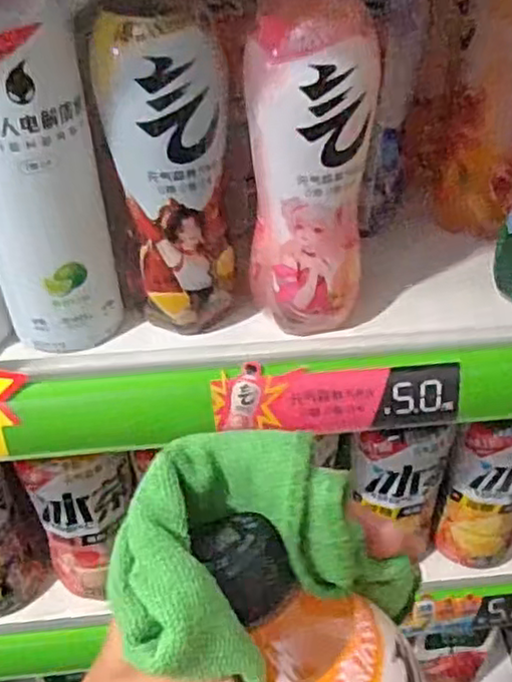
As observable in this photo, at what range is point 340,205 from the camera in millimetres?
379

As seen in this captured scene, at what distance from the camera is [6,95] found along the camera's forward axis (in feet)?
1.089

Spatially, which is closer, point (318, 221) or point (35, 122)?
point (35, 122)

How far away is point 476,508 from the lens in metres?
0.583

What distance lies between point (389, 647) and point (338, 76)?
0.838 feet

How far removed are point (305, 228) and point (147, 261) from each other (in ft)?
0.303

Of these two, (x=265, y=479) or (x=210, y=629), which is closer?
(x=210, y=629)

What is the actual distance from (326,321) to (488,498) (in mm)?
260

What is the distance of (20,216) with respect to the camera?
0.367 meters

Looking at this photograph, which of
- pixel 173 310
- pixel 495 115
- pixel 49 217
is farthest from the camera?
pixel 495 115

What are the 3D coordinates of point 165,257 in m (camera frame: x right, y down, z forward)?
(-0.051, -0.046, 0.396)

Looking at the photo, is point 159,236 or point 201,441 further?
point 159,236

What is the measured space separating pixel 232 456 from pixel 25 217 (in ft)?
0.775

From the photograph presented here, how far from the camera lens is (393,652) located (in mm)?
186

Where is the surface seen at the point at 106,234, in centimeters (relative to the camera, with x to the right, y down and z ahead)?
(-8.7, -6.1, 41.5)

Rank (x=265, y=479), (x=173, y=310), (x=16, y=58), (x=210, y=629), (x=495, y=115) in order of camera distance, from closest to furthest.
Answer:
(x=210, y=629), (x=265, y=479), (x=16, y=58), (x=173, y=310), (x=495, y=115)

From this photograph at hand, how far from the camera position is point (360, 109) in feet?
1.135

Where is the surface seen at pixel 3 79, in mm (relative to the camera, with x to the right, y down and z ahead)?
(-113, -116, 327)

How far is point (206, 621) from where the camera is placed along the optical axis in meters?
0.153

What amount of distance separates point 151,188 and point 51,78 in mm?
67

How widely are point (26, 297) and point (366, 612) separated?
282 millimetres

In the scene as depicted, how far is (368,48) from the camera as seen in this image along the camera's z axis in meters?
0.335

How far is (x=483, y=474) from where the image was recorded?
0.552 m
